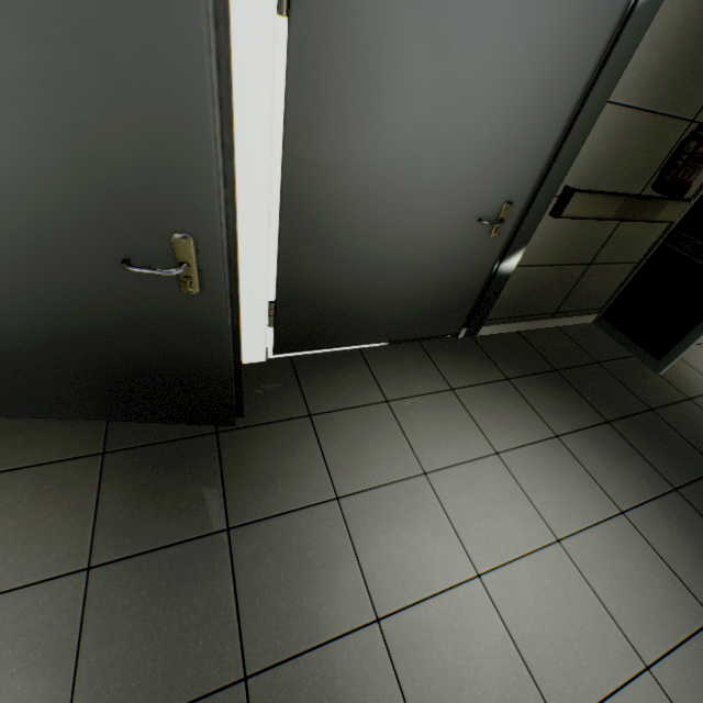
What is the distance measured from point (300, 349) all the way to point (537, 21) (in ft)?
6.43

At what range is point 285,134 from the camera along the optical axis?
4.71 ft

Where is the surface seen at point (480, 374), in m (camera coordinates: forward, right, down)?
(2.56, 0.94, 0.16)

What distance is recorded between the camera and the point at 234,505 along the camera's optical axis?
1.59 m

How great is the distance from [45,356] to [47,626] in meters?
0.97

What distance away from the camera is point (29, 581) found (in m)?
1.27

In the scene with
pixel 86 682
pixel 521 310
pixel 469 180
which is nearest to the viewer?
pixel 86 682

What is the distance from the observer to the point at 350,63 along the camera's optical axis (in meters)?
1.35

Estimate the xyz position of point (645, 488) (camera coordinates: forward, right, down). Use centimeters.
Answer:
(208, 174, 81)

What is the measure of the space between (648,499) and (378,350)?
5.97ft

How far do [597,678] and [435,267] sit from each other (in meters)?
2.04

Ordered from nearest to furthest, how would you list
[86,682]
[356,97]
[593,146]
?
[86,682] → [356,97] → [593,146]

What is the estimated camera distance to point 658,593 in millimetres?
1648

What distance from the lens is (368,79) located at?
4.60 feet

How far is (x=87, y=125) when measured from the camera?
911 millimetres

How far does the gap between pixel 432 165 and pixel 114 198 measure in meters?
1.39

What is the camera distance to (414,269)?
2184mm

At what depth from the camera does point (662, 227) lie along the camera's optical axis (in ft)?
9.20

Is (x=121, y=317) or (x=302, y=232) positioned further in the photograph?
(x=302, y=232)

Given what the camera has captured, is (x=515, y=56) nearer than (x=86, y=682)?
No

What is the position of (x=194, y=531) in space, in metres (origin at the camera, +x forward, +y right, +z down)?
(1.48, -0.66, 0.76)

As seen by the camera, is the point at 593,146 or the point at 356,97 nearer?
the point at 356,97

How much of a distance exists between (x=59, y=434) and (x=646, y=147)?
11.9 feet
